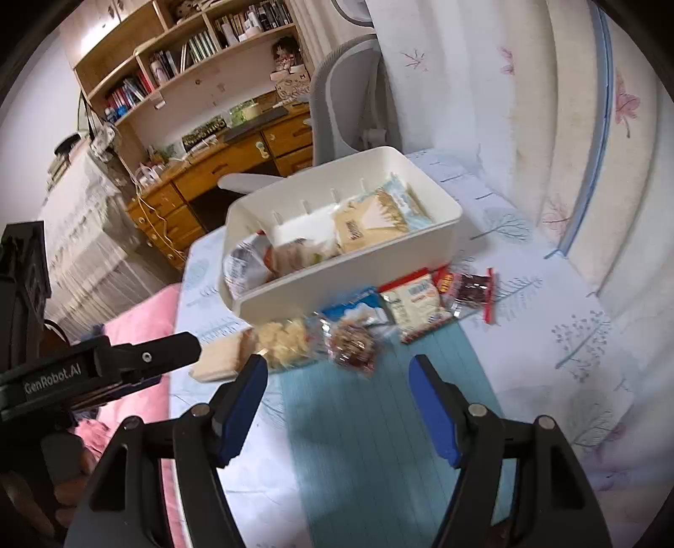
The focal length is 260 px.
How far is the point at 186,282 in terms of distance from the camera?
48.5cm

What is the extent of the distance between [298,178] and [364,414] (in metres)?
0.39

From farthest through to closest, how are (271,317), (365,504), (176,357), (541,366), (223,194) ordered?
(223,194) > (271,317) > (541,366) > (365,504) > (176,357)

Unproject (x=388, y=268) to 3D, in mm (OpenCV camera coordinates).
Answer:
(60, -27, 304)

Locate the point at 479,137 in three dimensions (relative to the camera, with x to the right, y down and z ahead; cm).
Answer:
(26.7, -28.9, 37.1)

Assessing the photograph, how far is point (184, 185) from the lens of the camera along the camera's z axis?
101.5 cm

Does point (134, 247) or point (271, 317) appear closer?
point (271, 317)

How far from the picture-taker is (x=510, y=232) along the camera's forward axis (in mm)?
340

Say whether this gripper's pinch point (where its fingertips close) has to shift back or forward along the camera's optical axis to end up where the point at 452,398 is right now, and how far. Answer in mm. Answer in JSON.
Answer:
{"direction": "back", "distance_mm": 47}

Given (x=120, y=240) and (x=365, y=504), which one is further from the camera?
(x=120, y=240)

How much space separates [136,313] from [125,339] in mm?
103

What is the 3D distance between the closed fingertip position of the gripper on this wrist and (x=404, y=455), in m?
0.17

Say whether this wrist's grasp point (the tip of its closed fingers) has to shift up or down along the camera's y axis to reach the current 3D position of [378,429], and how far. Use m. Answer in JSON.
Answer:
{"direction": "down", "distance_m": 0.109}

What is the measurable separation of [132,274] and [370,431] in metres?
1.56

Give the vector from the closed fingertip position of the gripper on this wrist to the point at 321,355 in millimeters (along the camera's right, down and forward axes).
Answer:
(-22, 42, 176)

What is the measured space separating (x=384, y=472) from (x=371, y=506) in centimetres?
4.1

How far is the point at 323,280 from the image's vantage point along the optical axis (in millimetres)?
291

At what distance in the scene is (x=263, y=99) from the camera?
1.20 metres

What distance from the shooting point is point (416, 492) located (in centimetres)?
18.8

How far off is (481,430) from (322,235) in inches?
16.00

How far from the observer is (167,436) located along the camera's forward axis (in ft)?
0.21

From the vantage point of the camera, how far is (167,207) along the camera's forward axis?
106.0 cm

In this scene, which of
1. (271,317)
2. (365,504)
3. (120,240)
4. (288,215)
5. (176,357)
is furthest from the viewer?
(120,240)

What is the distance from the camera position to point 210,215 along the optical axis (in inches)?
51.66

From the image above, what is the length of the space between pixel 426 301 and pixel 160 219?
1.37 metres

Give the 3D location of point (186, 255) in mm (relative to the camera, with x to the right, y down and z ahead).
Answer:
(-884, -203, 1305)

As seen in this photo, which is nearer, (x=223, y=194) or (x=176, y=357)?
(x=176, y=357)
